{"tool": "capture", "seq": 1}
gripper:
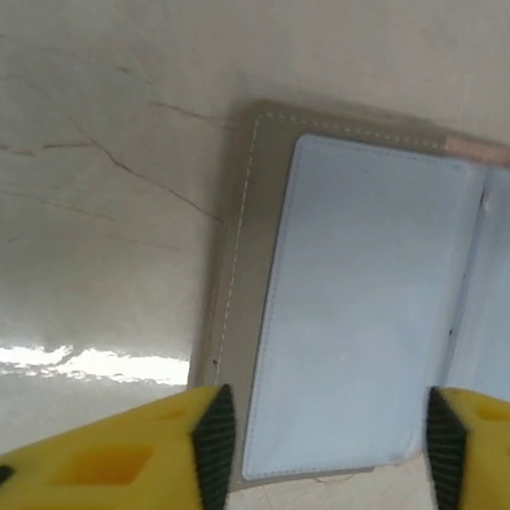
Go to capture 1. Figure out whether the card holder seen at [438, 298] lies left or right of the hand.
right
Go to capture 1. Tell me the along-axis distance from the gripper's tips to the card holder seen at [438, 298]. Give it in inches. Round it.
2 inches
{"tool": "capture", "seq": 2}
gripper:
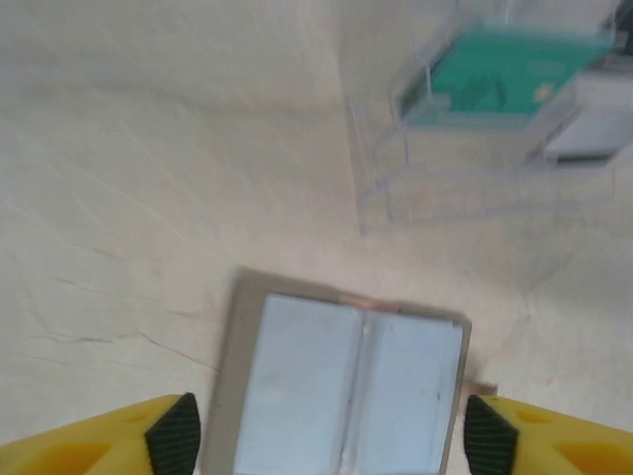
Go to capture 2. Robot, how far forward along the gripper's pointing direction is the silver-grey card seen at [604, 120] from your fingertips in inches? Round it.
7 inches
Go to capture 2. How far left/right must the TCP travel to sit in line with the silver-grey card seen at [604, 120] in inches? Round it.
right: 6 inches
